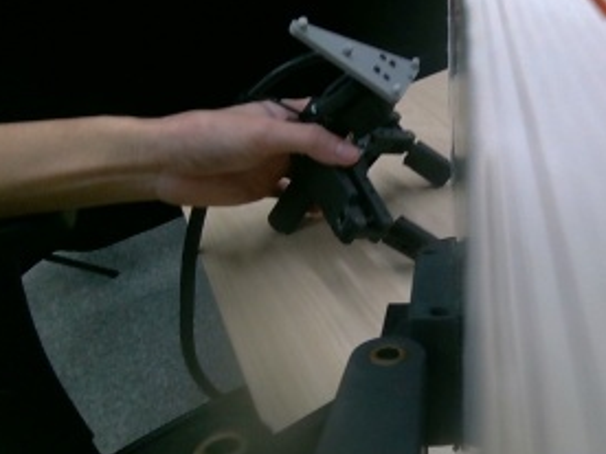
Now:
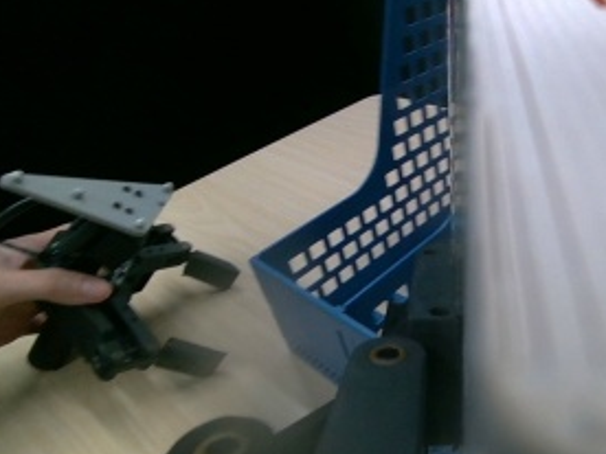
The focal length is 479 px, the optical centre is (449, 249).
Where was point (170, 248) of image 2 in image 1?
[397, 134]
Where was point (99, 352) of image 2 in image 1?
[344, 214]
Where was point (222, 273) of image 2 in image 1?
[440, 168]
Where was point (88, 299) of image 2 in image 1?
[341, 160]
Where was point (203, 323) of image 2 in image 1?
[417, 214]
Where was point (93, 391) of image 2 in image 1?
[320, 258]
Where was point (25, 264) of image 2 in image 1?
[288, 120]
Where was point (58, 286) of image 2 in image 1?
[319, 141]
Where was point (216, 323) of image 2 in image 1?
[430, 217]
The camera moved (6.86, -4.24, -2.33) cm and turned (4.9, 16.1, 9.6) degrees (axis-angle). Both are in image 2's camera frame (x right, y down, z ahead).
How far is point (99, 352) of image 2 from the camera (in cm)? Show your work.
Same point in image 1: (344, 214)
Lens distortion: small
With the camera's turn undone = (344, 214) rotated by (-4.9, -16.1, -9.6) degrees = (189, 286)
Parallax in x = 189 - 99 = 90 px
Pixels from centre = 189 - 449 = -260 px
Depth = (focal length × move right - pixels from centre × move ahead) / parallax = (479 × 6.86 - (-260) × (-2.33)) / 90 = (3285.94 - 605.8) / 90 = 2680.14 / 90 = 29.8 cm
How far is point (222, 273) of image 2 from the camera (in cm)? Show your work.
Same point in image 1: (440, 168)
Lens distortion: small
With the camera's turn undone = (440, 168) rotated by (-4.9, -16.1, -9.6) degrees = (292, 221)
Parallax in x = 292 - 222 = 70 px
Pixels from centre = 292 - 449 = -157 px
Depth = (focal length × move right - pixels from centre × move ahead) / parallax = (479 × 6.86 - (-157) × (-2.33)) / 70 = (3285.94 - 365.81) / 70 = 2920.13 / 70 = 41.7 cm
